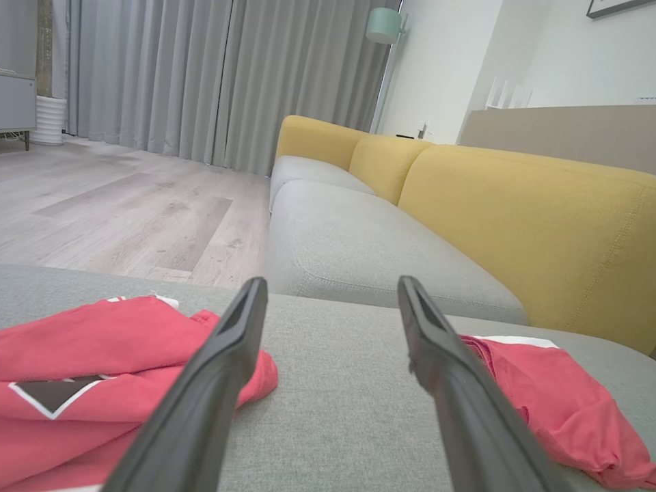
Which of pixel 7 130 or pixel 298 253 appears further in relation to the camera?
pixel 7 130

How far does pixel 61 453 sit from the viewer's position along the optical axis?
0.162m

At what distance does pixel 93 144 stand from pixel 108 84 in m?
0.604

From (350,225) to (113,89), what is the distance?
3384 millimetres

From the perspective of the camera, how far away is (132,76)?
315.1 centimetres

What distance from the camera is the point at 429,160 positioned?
148.4 centimetres

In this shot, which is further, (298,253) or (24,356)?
(298,253)

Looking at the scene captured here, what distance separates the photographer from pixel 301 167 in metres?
2.097

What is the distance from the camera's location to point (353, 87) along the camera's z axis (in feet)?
11.458

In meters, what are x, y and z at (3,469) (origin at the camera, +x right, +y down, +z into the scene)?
(-0.155, 0.106, 0.146)

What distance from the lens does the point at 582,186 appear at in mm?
742

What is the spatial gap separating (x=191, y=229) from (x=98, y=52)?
2.643 m

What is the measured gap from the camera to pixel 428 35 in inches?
99.62

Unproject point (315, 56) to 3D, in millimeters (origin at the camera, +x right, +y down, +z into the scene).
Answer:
(-121, -1867, 3347)

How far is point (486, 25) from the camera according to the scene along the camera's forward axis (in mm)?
1762

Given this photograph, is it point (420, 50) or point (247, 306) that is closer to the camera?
point (247, 306)

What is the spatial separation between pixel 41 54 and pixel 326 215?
2923 mm
